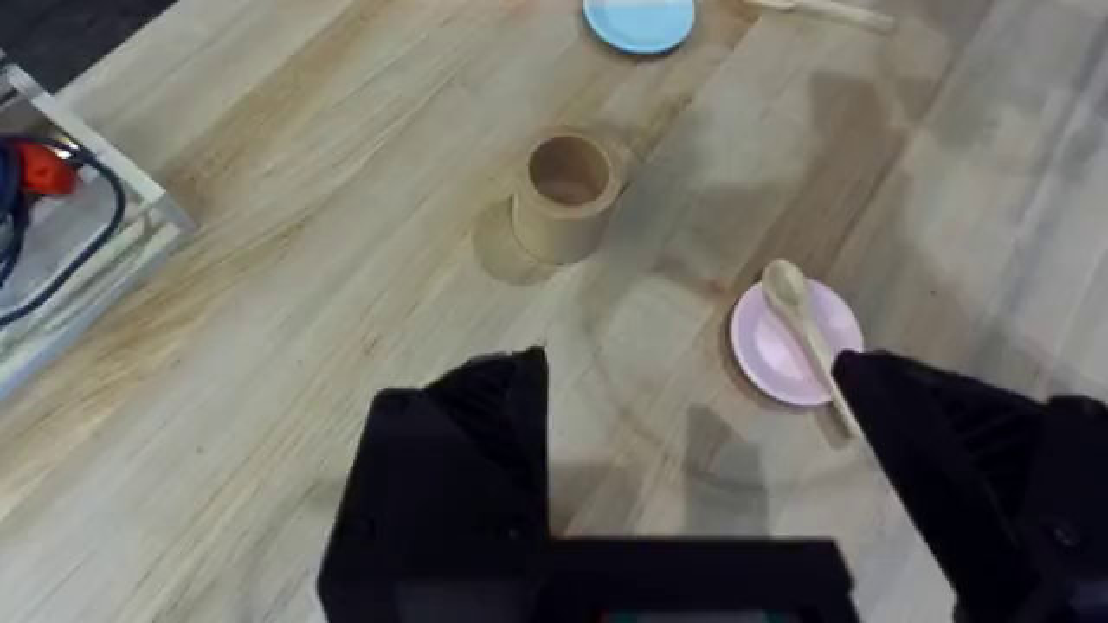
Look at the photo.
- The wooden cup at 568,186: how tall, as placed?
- 0.058 m
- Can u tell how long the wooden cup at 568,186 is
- 0.077 m
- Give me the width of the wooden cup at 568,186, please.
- 0.055 m
